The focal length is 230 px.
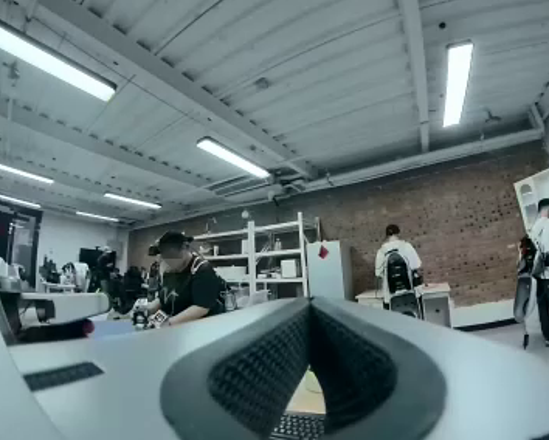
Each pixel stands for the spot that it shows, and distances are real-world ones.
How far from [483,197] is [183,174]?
5.047 metres

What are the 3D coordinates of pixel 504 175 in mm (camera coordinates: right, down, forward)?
(3373, -554, 2428)

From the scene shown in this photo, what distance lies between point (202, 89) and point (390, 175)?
3032mm

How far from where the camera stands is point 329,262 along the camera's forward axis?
10.807ft

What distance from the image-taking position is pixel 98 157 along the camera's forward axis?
353.1 centimetres

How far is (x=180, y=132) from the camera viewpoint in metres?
2.939

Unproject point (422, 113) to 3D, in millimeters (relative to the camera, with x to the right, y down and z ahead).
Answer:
(1640, -1172, 2117)

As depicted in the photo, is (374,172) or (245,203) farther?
(245,203)

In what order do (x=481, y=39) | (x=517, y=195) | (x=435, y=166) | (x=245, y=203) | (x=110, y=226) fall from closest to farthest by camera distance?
(x=481, y=39) < (x=517, y=195) < (x=435, y=166) < (x=245, y=203) < (x=110, y=226)

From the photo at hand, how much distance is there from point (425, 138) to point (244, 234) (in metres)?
3.423

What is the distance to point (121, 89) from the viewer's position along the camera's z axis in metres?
2.062

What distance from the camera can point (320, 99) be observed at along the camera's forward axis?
7.500ft

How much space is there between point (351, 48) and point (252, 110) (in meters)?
1.301

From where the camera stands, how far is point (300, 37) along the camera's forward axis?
1.533 m

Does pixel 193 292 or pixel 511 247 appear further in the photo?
pixel 511 247

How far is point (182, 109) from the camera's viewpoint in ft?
7.897

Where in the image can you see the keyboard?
(295, 429)

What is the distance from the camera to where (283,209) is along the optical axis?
182.76 inches
